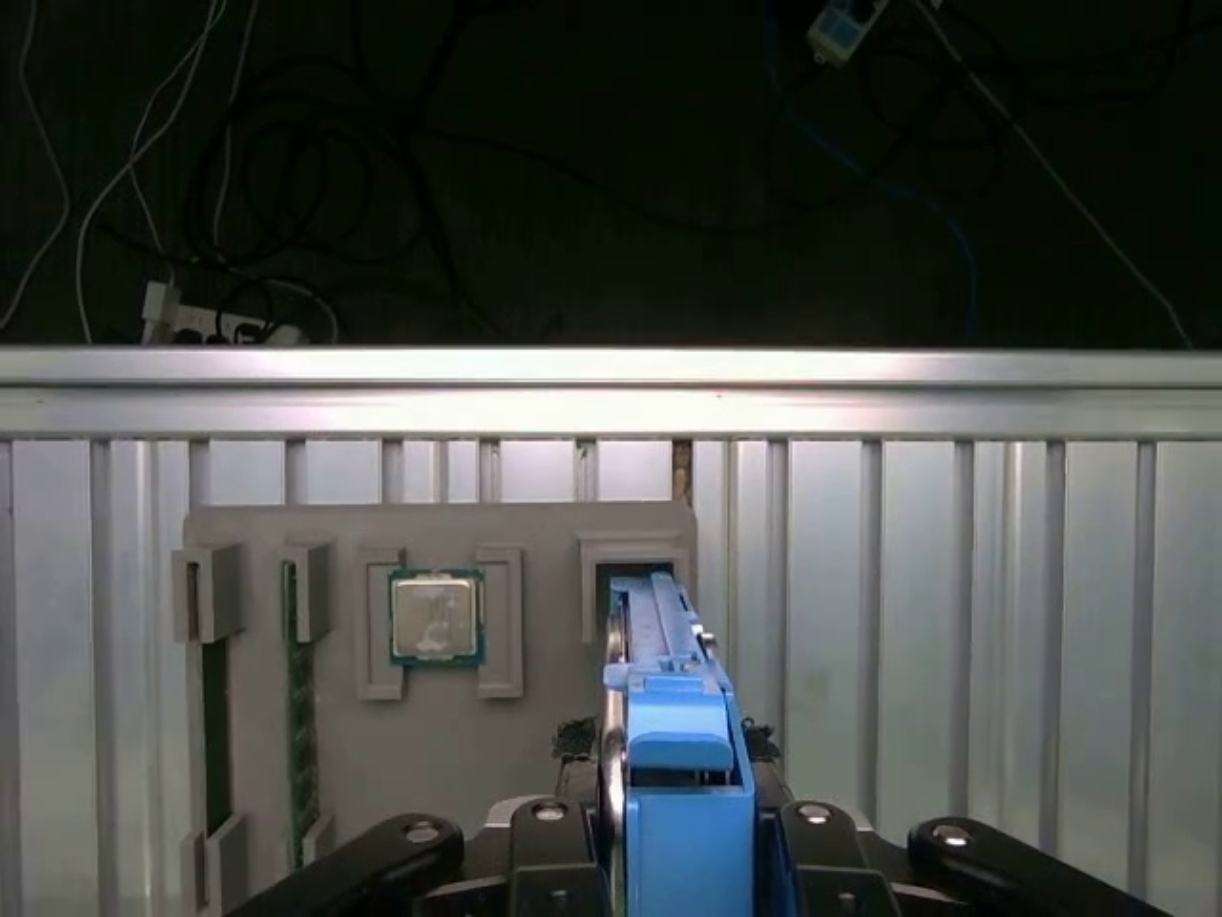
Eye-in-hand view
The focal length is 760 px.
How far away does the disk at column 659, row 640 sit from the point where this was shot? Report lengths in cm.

18 centimeters

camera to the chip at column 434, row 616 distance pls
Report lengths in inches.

11 inches

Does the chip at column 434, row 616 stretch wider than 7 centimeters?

nope

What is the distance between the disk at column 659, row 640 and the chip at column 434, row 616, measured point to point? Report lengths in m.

0.14 meters

